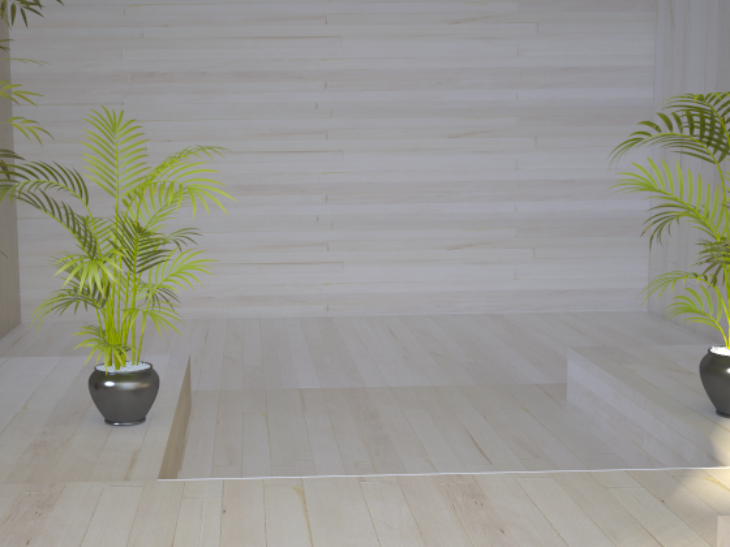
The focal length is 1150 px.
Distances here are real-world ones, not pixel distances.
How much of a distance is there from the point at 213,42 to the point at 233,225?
1.30 metres

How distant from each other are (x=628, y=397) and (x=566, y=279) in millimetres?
3796

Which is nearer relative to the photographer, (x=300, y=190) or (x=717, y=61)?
(x=717, y=61)

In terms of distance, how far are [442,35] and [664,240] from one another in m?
2.12

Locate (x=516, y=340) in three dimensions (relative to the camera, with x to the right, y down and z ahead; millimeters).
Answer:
(956, 426, 7375)

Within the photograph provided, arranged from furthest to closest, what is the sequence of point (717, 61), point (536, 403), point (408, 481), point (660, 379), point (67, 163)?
point (67, 163), point (717, 61), point (536, 403), point (660, 379), point (408, 481)

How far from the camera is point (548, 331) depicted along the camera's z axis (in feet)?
25.3

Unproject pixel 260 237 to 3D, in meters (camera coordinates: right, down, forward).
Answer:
(-0.76, -0.26, 8.27)

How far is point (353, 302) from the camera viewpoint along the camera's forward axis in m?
8.39

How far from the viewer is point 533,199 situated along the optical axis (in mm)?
8444

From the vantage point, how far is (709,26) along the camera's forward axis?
743 cm

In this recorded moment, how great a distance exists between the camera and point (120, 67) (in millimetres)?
8035

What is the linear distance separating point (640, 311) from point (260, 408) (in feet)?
13.0

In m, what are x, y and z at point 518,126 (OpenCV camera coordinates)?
(1.09, -1.05, 8.37)

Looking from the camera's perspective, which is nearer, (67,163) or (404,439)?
(404,439)

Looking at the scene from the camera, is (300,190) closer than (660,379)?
No

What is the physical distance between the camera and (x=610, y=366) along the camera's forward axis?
5.20m

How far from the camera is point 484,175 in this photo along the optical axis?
27.5 ft

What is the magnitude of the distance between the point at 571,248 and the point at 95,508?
5.85 m

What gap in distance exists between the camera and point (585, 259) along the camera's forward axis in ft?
28.0

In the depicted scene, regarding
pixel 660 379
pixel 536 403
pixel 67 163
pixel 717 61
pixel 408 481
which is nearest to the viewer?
pixel 408 481

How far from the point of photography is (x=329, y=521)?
3.09m

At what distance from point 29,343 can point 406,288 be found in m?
2.72
